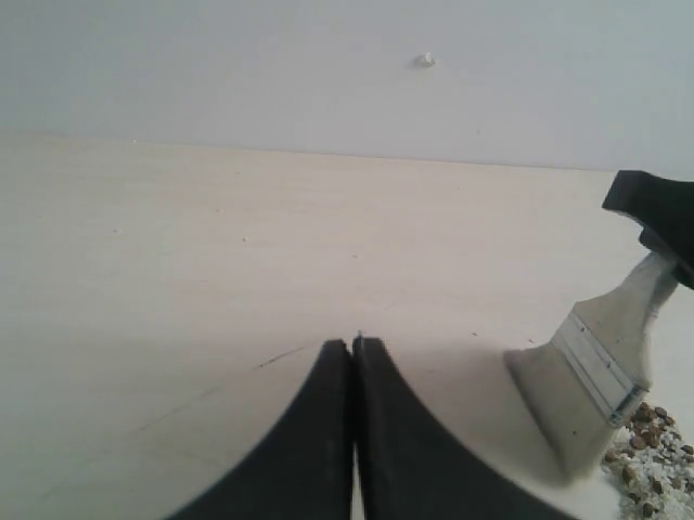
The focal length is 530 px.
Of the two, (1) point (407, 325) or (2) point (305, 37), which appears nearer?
(1) point (407, 325)

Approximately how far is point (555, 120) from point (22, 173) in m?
0.60

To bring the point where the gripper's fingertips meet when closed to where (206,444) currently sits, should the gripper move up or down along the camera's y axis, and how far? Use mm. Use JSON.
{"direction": "down", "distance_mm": 89}

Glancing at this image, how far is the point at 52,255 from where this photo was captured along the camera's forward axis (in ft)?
1.47

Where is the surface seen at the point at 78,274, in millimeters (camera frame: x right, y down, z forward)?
(-212, 31, 428)

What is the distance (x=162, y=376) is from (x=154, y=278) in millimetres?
107

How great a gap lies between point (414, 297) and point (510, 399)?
11.4 cm

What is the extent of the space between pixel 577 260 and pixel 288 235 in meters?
0.28

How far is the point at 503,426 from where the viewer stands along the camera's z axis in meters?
0.34

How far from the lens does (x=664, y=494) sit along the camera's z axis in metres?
0.31

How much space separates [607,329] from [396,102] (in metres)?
0.41

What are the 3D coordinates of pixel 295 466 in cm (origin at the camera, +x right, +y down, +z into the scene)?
(-0.6, 3.0, 7.0)

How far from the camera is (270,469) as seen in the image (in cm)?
7.0

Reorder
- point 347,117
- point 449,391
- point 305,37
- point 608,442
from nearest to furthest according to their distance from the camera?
1. point 608,442
2. point 449,391
3. point 305,37
4. point 347,117

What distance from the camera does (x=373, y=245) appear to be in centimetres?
50.4

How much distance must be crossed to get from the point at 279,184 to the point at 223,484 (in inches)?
21.01

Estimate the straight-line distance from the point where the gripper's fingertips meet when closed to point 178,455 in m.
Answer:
0.23

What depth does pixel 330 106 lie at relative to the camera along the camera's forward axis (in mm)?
635

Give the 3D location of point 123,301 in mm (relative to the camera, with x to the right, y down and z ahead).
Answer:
(-168, 50, 406)

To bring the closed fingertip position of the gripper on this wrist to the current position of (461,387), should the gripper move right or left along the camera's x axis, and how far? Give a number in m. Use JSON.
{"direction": "right", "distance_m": 0.078}

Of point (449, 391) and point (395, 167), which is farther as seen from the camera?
point (395, 167)

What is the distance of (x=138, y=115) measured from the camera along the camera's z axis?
635 millimetres

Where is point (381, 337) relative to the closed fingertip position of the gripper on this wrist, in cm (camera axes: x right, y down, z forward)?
(2.5, 4.4, 27.9)

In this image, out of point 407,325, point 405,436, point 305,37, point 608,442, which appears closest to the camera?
point 405,436

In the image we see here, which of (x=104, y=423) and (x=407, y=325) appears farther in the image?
(x=407, y=325)

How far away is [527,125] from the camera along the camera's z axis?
25.90 inches

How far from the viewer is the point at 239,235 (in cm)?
49.7
